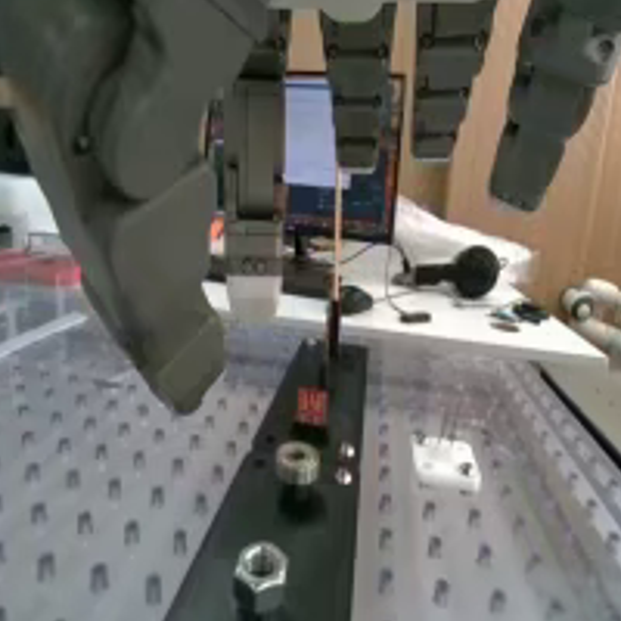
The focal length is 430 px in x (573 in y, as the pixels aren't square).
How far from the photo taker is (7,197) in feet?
3.64

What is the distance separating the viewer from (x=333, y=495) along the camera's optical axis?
0.745 ft

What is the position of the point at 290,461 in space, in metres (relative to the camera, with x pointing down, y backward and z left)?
(0.059, -0.220, 0.010)

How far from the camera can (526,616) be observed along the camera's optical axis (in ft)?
0.58

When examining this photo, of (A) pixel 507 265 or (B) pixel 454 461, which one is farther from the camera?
(A) pixel 507 265

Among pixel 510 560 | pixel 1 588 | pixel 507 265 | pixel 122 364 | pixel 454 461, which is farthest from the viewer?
pixel 507 265

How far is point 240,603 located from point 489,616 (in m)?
0.10

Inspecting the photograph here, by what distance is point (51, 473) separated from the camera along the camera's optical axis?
240 millimetres

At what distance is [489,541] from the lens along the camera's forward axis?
214 mm

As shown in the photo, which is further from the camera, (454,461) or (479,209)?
(479,209)

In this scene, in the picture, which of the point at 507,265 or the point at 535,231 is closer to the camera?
the point at 507,265

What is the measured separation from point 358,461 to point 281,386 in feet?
0.33

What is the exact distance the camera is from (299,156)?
112.9 cm

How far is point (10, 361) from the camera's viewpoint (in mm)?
362

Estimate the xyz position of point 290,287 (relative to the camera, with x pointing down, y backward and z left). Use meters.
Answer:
(-0.039, -0.952, 0.044)

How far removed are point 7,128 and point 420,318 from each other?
117.2cm

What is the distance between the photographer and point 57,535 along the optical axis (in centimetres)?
20.1

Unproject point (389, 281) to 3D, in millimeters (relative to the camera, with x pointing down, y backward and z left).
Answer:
(-60, -1137, -213)

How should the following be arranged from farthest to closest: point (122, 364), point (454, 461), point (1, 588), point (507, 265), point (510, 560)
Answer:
point (507, 265), point (122, 364), point (454, 461), point (510, 560), point (1, 588)

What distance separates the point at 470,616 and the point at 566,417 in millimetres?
224

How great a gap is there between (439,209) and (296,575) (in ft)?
8.88

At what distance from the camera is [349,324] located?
0.79 m

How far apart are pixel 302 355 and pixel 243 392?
77 mm
